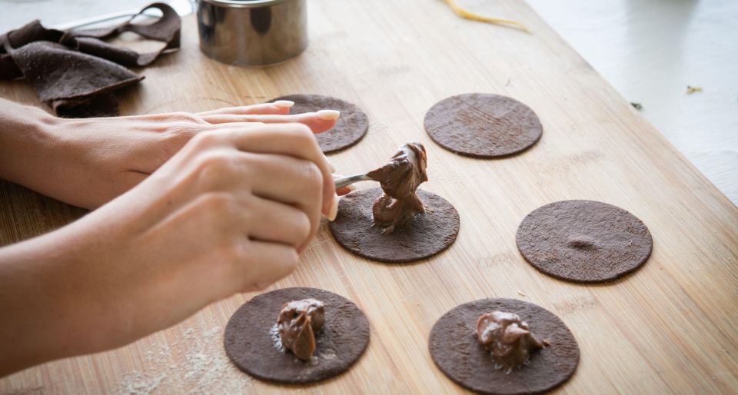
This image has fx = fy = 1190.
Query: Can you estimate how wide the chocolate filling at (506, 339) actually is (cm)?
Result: 3.5 cm or so.
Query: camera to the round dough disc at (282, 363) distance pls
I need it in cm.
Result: Around 64.1 cm.
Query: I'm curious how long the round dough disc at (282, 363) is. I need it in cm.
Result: close to 8.0 cm
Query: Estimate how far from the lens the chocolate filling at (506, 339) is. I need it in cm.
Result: 63.4 cm or so.
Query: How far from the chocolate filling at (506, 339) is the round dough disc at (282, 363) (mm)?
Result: Just about 121 mm.
